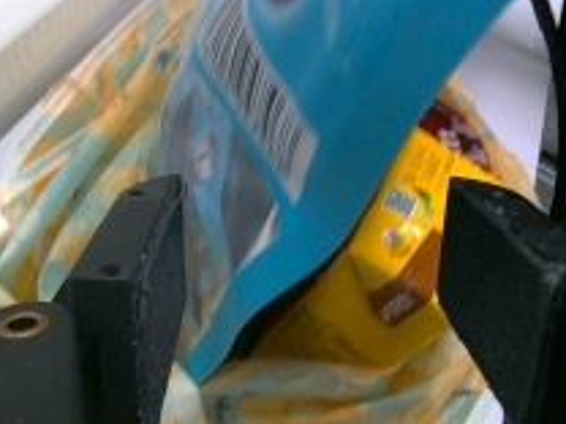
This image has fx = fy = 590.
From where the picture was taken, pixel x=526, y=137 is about 41cm away.
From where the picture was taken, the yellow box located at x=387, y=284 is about 17cm away.
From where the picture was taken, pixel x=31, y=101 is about 29cm away.
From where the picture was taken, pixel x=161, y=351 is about 9cm away.
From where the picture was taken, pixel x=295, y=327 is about 20cm away.
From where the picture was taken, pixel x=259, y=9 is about 12cm away.
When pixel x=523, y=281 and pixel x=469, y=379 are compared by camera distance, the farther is pixel x=469, y=379.
